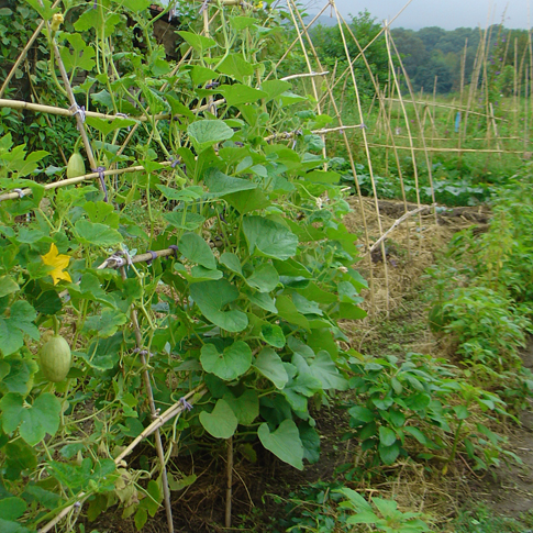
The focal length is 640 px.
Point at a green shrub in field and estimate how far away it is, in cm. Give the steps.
Pixel: (419, 411)
Endpoints: (351, 388), (501, 437)
Apparent size = sqrt((501 - 351)^2 + (437 - 388)^2) = 158 px
Actual size ≈ 62.2 cm
Distance from the camera = focal length * actual size / apparent size = 640 * 62.2 / 158 = 251.9 cm
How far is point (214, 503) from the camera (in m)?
2.393
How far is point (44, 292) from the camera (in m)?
1.450
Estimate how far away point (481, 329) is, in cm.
329.7
